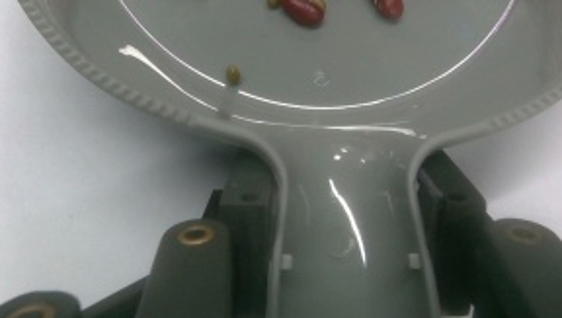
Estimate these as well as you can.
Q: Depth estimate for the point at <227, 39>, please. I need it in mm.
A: 119 millimetres
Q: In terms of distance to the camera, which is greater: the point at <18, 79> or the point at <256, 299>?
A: the point at <18, 79>
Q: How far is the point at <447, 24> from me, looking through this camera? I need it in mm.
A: 129 millimetres
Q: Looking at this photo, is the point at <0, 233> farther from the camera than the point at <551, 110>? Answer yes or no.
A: no
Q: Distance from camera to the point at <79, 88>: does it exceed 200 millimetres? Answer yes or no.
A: no
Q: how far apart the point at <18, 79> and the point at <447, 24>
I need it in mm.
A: 131 millimetres
